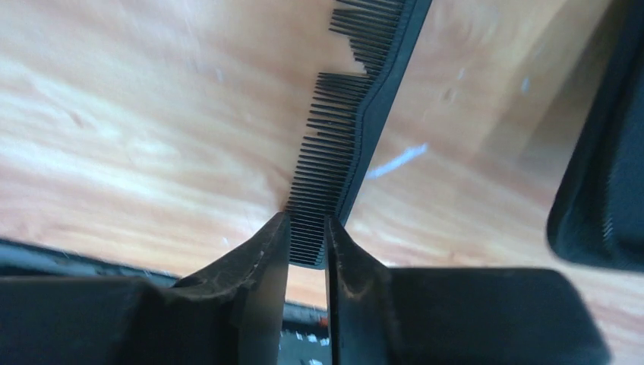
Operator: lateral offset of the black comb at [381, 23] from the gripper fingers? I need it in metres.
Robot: 0.025 m to the right.
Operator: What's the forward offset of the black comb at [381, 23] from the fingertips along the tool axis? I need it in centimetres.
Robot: 2.0 cm.
